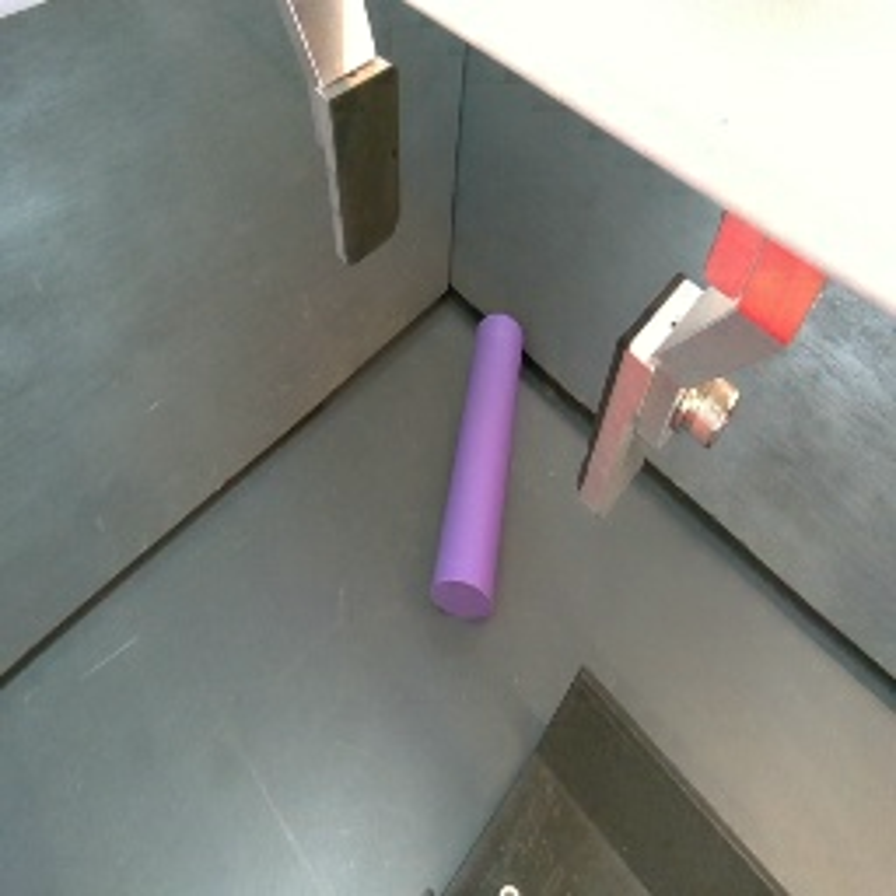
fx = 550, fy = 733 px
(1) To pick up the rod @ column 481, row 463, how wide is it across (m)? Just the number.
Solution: 0.030
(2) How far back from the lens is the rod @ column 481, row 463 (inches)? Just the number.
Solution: 12.2
